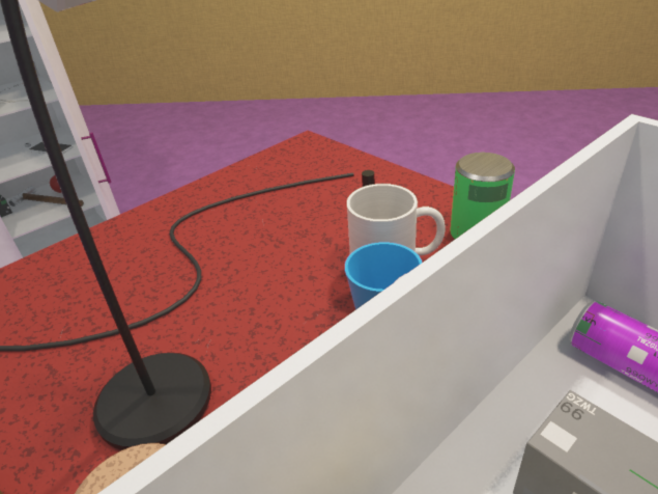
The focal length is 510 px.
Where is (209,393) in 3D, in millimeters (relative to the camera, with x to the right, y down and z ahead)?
(-119, 147, 516)

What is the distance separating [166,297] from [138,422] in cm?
19.8

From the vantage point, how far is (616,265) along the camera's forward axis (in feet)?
1.790

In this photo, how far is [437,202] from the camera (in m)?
0.783

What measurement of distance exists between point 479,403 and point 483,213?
0.258m

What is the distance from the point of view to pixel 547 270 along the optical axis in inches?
18.15

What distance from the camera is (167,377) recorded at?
526mm

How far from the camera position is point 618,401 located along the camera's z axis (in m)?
0.476

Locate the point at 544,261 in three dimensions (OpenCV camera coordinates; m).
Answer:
(0.191, 0.012, 0.445)

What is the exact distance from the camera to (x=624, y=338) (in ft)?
1.559

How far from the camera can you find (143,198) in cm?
237.7

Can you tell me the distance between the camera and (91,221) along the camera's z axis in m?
2.239
